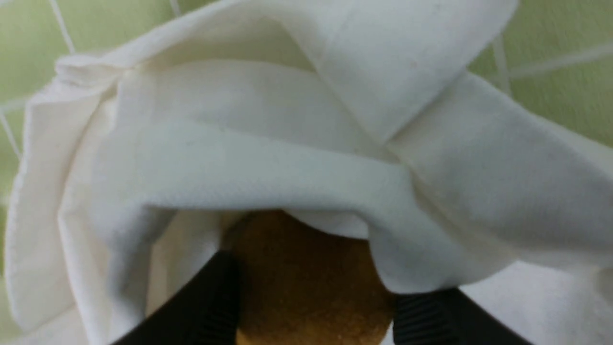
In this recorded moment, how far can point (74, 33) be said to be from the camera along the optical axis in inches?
6.16

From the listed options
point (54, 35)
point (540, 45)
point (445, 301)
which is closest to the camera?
point (445, 301)

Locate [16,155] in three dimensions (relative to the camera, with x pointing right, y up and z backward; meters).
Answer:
(-0.123, 0.009, -0.183)

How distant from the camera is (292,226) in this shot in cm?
10.5

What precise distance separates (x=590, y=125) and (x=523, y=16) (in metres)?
0.04

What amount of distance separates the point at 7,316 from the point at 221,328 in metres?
0.16

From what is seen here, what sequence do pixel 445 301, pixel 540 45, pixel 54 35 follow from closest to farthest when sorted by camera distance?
pixel 445 301 < pixel 540 45 < pixel 54 35

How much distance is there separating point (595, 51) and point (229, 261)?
110 millimetres

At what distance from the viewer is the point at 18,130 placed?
0.18 meters

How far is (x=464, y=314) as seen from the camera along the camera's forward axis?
0.274ft

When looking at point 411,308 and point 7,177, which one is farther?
point 7,177

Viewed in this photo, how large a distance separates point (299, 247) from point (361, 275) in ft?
0.05

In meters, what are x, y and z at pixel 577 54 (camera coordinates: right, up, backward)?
(0.071, 0.033, -0.115)

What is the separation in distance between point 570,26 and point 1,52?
197mm

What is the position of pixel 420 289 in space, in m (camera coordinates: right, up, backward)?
(0.024, -0.024, -0.094)

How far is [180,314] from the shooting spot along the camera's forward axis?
0.09 meters

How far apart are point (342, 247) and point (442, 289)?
2.4 centimetres

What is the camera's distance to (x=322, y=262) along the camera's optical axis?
0.334 ft

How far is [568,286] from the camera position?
0.13 metres

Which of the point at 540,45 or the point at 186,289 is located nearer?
the point at 186,289

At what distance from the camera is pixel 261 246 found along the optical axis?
104 mm

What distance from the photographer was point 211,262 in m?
0.11
